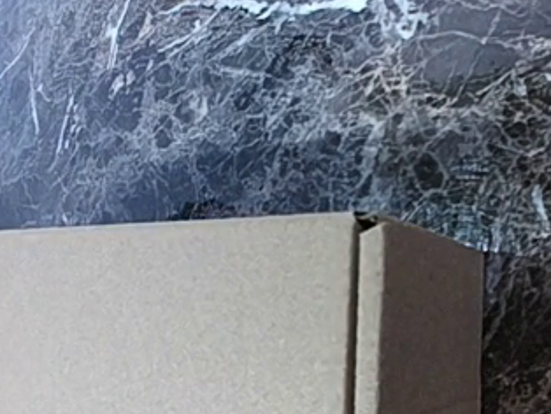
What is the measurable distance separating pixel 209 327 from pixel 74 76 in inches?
11.72

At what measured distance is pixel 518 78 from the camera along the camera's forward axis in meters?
0.141

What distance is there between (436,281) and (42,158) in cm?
33.4

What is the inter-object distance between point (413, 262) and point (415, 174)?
0.058m

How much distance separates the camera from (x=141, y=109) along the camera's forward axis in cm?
28.7

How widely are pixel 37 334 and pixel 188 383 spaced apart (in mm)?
72

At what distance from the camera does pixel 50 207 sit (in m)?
0.358

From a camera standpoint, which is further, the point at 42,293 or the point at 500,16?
the point at 42,293

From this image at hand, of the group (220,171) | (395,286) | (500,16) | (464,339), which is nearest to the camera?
(395,286)

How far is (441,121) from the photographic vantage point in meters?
0.157

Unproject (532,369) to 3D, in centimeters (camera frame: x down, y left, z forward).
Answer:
(3.8, -5.8, 12.5)

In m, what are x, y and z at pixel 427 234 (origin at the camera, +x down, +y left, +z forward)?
(0.005, -0.029, 0.111)

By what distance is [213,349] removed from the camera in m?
0.120

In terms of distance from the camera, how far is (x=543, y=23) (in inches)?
5.43

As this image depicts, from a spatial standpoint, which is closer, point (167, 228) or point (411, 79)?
point (167, 228)

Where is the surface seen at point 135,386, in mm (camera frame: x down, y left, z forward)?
(42, 33, 135)

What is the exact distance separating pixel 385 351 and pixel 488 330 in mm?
50

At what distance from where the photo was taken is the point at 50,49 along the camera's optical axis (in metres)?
0.431

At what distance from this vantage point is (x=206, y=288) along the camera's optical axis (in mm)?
124

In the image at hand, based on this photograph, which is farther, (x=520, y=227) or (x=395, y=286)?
(x=520, y=227)

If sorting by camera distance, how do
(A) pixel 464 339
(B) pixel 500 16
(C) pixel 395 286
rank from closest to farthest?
(C) pixel 395 286, (A) pixel 464 339, (B) pixel 500 16

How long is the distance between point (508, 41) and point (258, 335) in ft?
0.325

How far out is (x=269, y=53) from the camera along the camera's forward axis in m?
0.220
